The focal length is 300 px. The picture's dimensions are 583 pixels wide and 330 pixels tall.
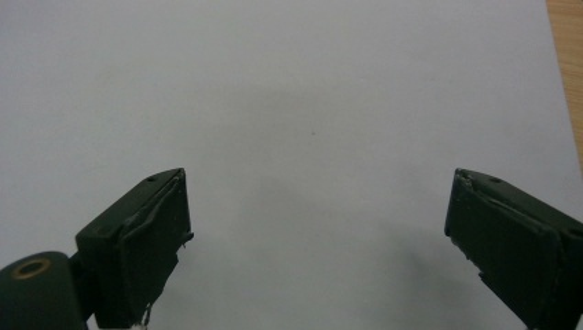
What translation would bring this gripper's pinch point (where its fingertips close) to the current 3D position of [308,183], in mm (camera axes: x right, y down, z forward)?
(-1, 2, 21)

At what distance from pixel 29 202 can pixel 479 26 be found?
250 millimetres

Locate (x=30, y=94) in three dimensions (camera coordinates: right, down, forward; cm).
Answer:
(-14.1, -3.8, 16.1)

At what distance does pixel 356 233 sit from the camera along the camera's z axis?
0.124m

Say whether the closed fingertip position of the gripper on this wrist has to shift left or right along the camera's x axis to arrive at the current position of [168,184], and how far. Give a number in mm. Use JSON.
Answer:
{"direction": "left", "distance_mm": 42}

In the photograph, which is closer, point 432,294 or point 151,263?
point 151,263

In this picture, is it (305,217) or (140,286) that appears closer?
(140,286)

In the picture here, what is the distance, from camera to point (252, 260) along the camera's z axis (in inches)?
4.72

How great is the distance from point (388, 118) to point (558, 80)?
96 mm

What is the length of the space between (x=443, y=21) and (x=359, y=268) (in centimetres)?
15.2

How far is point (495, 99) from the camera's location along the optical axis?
0.151 meters

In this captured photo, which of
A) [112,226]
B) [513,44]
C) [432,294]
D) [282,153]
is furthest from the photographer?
[513,44]

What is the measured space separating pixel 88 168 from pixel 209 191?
60 mm

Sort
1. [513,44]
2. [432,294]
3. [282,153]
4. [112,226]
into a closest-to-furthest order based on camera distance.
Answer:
[112,226]
[432,294]
[282,153]
[513,44]

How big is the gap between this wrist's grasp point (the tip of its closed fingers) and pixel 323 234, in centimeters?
2.6

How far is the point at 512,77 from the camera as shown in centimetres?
15.7

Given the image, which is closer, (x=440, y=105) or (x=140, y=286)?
(x=140, y=286)

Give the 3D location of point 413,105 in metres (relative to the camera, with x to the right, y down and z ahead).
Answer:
(0.062, -0.030, 0.150)

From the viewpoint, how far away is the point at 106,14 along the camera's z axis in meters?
0.186

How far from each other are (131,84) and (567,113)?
0.735ft

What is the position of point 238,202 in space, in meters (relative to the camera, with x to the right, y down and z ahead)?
(-0.023, 0.017, 0.130)

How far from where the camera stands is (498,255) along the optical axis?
2.84 inches

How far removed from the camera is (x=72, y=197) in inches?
5.22

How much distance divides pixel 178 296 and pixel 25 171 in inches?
3.88

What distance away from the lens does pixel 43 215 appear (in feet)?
0.426

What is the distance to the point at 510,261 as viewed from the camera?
0.069 metres

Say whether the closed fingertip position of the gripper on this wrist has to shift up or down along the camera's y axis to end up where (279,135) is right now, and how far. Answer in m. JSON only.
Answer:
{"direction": "up", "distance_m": 0.021}
